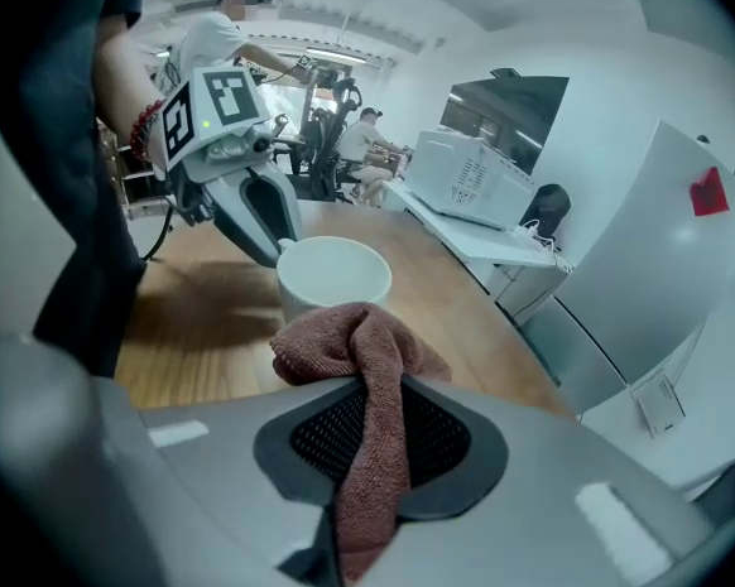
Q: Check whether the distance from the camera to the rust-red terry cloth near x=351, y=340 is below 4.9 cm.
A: No.
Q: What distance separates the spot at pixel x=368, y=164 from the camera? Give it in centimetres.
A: 177.7
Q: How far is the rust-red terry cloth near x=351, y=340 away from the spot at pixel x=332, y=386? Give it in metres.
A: 0.028
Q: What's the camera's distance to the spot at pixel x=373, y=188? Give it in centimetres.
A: 187.3
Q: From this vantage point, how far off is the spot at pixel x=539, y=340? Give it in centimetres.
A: 65.4
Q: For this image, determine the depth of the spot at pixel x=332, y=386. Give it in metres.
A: 0.094
